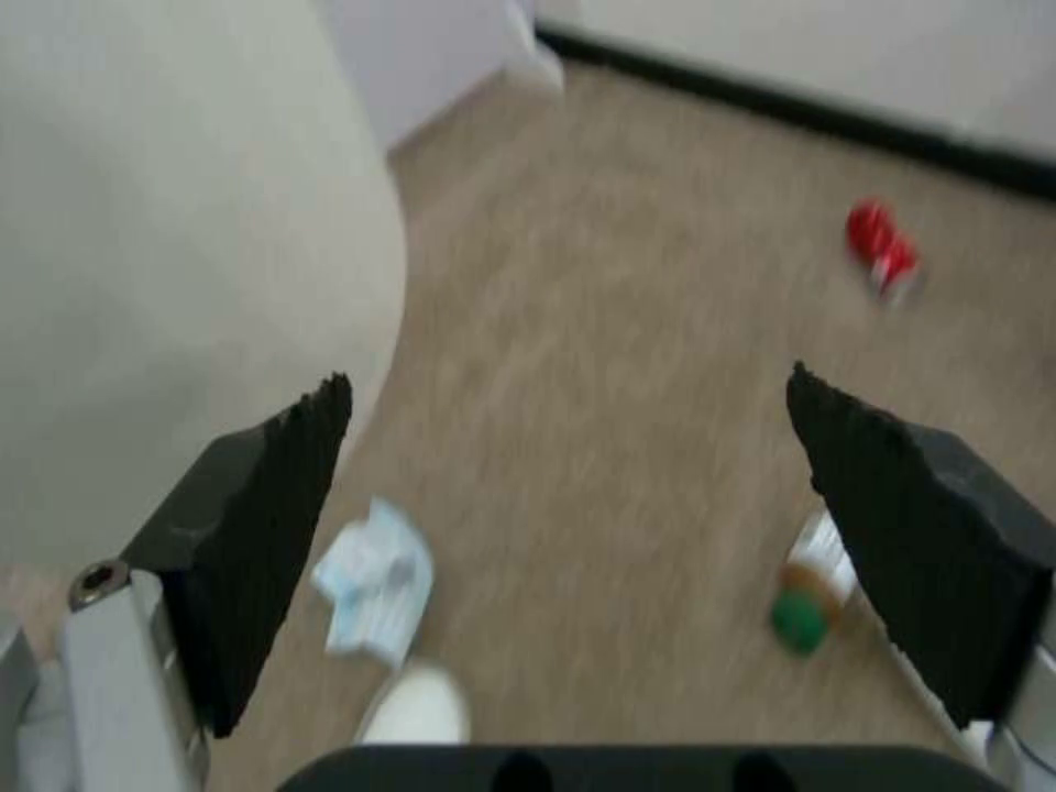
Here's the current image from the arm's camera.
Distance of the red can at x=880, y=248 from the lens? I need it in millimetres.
Looks like 720 millimetres.

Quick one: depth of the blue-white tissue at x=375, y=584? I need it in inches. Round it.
About 20 inches.

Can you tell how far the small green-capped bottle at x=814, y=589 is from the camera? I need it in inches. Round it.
Depth: 18 inches.

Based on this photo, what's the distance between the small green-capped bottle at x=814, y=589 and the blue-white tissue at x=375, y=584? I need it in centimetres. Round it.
I'd say 39 centimetres.

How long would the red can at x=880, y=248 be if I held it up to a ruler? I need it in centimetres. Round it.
12 centimetres or so.

